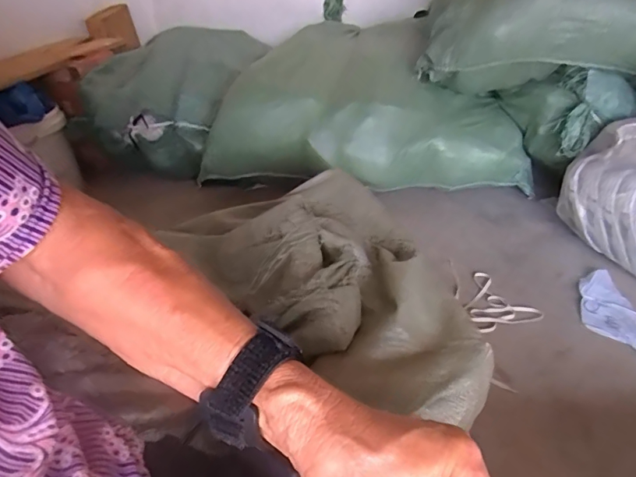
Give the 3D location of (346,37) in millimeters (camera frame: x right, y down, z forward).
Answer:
(109, -741, 1710)

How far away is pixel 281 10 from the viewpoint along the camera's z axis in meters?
2.160

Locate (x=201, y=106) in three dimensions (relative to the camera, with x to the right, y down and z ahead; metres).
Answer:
(-0.355, -0.409, 1.486)

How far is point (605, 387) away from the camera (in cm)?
73.6

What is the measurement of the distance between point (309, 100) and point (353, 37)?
492mm

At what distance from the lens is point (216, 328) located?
0.804 feet

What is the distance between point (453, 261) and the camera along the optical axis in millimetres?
1080

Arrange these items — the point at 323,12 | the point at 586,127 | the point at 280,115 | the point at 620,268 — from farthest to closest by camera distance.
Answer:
the point at 323,12
the point at 280,115
the point at 586,127
the point at 620,268

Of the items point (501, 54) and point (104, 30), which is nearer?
point (501, 54)

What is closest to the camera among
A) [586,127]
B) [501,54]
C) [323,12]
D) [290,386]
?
[290,386]

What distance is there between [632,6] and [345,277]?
0.983 m

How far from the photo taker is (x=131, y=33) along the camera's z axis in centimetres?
188.6

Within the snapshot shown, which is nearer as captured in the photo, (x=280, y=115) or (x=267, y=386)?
(x=267, y=386)

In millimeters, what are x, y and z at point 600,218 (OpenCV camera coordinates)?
(614, -43, 944)

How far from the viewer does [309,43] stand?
5.765ft

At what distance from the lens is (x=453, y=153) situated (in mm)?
1193

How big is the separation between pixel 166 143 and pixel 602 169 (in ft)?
4.013

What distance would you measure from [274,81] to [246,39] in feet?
1.244

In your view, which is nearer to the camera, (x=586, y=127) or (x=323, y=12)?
(x=586, y=127)

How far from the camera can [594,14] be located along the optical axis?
1.026m

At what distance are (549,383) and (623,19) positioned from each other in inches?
33.98

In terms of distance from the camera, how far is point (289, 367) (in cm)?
22.7

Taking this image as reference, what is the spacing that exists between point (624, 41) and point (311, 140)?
0.799 meters
